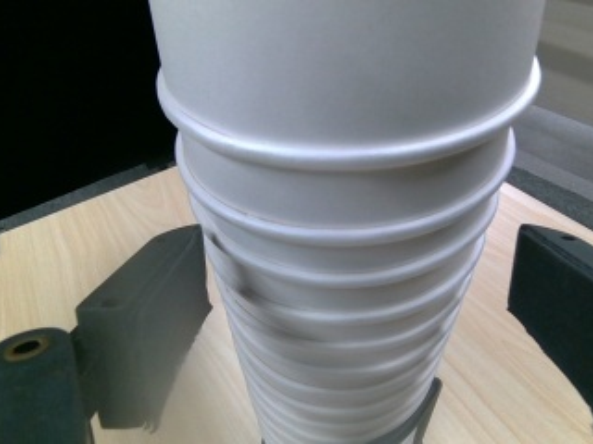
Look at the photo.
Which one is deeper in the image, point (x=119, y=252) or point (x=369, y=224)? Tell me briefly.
point (x=119, y=252)

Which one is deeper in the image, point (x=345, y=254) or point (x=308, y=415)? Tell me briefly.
point (x=308, y=415)

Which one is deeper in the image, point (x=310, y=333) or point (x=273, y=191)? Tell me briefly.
point (x=310, y=333)

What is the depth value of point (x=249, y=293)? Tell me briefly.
Roughly 85 millimeters.

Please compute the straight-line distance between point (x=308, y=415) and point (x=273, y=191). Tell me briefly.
94 millimeters or so.

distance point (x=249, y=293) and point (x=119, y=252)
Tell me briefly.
I'd say 389 millimeters.

